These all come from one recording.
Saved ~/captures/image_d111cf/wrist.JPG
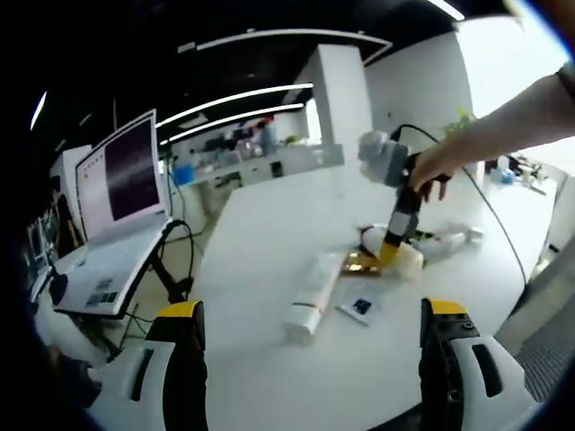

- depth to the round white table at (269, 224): 54 centimetres
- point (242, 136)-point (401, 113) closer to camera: Point (401, 113)
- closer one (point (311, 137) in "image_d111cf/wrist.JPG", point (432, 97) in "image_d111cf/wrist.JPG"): Point (432, 97) in "image_d111cf/wrist.JPG"
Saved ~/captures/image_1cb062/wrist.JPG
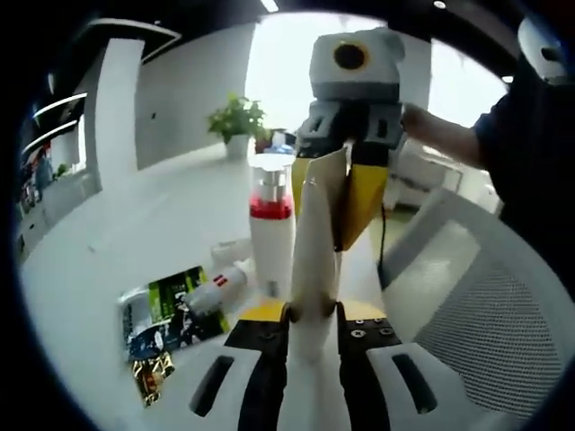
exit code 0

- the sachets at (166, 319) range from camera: 16 centimetres
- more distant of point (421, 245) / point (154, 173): Point (154, 173)
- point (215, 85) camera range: 179 centimetres
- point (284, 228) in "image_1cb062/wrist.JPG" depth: 16 centimetres
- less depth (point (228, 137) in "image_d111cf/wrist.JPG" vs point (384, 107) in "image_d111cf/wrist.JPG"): Point (384, 107) in "image_d111cf/wrist.JPG"
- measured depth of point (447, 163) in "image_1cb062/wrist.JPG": 188 centimetres
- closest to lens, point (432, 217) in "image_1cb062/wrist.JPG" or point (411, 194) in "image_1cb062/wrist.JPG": Point (432, 217) in "image_1cb062/wrist.JPG"
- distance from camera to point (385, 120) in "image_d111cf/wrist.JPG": 274 centimetres
